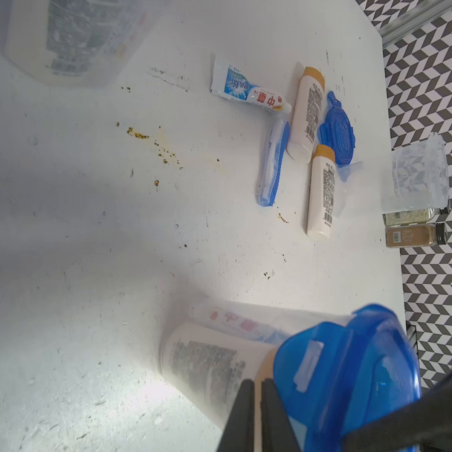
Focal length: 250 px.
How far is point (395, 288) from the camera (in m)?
0.600
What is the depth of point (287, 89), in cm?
32.9
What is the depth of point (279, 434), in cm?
6.5
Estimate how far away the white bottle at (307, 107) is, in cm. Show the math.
Actual size ≈ 12.3 cm
Endpoints: (297, 161), (315, 68)
Size in pixels = √((315 − 297)² + (161 − 68)²) = 95 px
Distance from the camera = focal length × actual size ÷ size in pixels = 250 × 12.3 ÷ 95 = 32.4 cm
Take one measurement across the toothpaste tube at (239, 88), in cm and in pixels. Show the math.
Actual size ≈ 8.5 cm
Endpoints: (212, 73), (281, 112)
Size in pixels = √((281 − 212)² + (112 − 73)²) = 79 px
